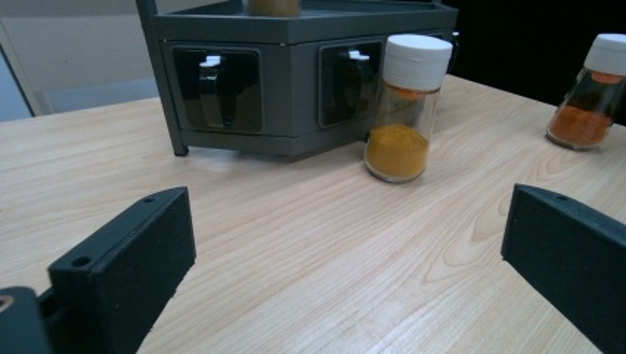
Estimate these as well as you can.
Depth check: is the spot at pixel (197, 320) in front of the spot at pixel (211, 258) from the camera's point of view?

Yes.

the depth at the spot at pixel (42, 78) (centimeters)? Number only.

125.6

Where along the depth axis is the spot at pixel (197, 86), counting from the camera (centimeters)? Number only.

33.2

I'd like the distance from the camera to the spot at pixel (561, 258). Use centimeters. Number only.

7.9

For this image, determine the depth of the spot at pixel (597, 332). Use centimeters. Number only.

7.2

